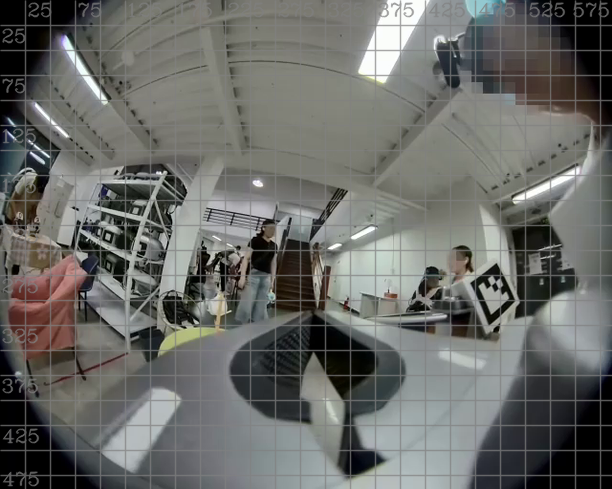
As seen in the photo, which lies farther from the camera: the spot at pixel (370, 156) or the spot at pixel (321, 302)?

The spot at pixel (321, 302)

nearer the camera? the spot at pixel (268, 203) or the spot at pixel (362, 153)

The spot at pixel (362, 153)

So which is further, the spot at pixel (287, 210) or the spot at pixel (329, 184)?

The spot at pixel (287, 210)

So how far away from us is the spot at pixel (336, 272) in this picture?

18.5 feet

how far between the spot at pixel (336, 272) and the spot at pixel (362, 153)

15.2 feet

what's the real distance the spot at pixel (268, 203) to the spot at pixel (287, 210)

3.8 feet

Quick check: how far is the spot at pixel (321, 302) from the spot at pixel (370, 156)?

10.5 feet

